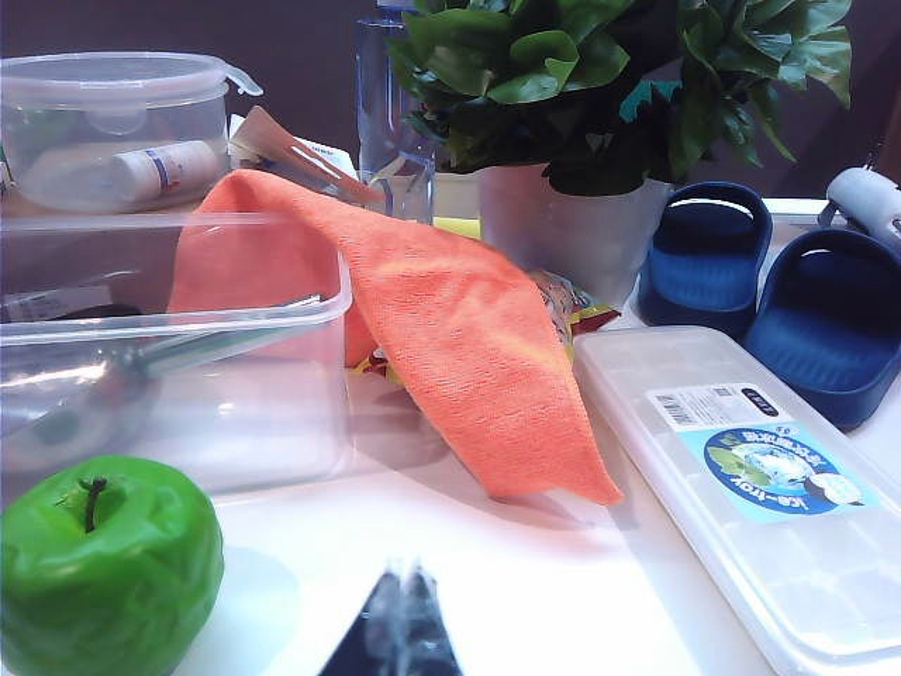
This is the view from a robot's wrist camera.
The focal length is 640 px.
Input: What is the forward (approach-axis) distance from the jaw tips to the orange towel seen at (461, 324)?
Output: Roughly 8.8 in
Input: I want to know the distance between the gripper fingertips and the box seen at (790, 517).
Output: Roughly 9.4 in
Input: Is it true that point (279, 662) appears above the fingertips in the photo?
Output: No
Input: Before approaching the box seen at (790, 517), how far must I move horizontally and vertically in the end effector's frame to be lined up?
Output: Right: 5.8 in, then down: 5.1 in
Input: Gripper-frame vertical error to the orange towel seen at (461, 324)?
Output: Down: 3.4 in
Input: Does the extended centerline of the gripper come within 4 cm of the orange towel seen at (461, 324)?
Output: No
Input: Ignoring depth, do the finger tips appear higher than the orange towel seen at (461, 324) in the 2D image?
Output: No
